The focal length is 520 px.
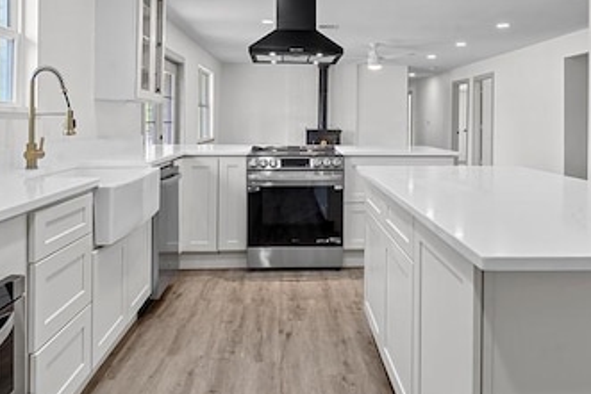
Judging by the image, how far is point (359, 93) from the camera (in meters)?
9.60

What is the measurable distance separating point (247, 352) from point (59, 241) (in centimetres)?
121

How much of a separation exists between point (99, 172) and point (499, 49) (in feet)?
22.7

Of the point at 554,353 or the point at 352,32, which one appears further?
the point at 352,32

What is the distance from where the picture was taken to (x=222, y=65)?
932cm

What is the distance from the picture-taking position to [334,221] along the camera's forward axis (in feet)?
13.7

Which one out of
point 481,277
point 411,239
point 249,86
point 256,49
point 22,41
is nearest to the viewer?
point 481,277

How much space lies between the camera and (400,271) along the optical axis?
201 cm

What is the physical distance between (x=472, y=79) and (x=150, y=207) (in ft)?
28.4

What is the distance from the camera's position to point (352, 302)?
11.4ft

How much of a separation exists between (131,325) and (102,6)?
215 centimetres

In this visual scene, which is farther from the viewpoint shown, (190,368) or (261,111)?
(261,111)

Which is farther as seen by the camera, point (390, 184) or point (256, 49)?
point (256, 49)

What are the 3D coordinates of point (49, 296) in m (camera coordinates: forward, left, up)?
(1.83, 0.82, -0.32)

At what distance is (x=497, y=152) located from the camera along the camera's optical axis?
8.85 metres

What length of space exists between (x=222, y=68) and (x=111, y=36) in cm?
591

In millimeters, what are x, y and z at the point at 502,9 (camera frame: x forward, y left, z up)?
(5096, -2144, 1943)

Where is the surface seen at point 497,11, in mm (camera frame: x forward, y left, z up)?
(5193, -2127, 1959)

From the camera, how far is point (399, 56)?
28.3ft

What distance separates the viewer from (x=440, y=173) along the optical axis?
2663 millimetres

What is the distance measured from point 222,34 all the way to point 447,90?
6606 millimetres

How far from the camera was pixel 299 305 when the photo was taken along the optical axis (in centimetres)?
344

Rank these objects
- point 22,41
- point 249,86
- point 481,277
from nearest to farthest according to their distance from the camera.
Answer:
point 481,277
point 22,41
point 249,86
